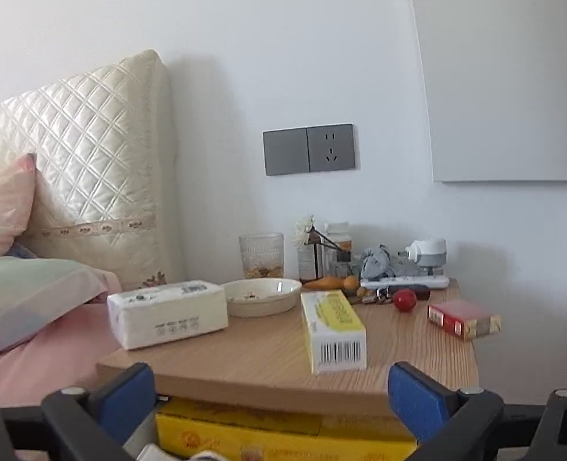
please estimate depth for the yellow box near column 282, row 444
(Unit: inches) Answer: 15.7 in
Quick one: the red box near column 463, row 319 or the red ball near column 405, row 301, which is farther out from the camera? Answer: the red ball
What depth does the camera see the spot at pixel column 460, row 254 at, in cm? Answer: 77.9 cm
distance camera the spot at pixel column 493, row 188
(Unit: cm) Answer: 74.7 cm
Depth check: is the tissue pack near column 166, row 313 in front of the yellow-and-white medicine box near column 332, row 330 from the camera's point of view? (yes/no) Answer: no
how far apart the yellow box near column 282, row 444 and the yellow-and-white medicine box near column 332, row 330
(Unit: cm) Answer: 12.8 cm
